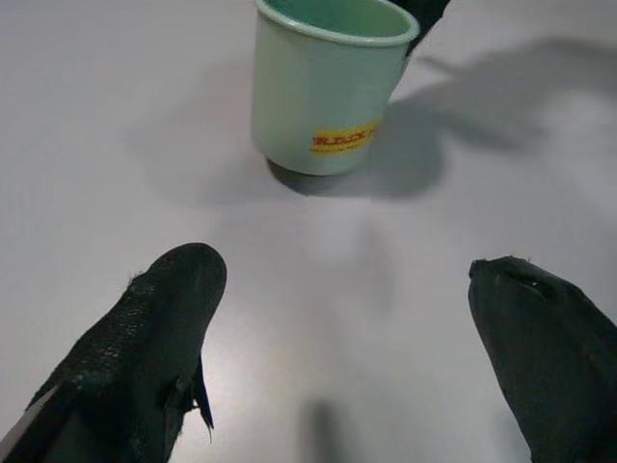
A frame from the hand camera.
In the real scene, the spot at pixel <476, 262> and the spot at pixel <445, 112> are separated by twenty-two centimetres, point to point.
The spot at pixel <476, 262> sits ten centimetres from the camera.
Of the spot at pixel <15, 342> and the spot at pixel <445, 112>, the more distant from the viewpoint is the spot at pixel <445, 112>.
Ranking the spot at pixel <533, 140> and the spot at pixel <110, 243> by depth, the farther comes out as the spot at pixel <533, 140>.
